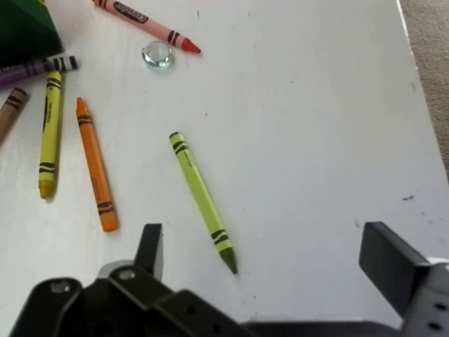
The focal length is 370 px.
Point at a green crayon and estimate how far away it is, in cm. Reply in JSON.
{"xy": [202, 199], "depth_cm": 21.9}
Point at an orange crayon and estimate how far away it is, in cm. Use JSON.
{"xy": [97, 165], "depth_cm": 22.2}
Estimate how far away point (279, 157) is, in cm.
23.5
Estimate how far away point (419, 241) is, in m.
0.22
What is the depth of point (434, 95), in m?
1.32
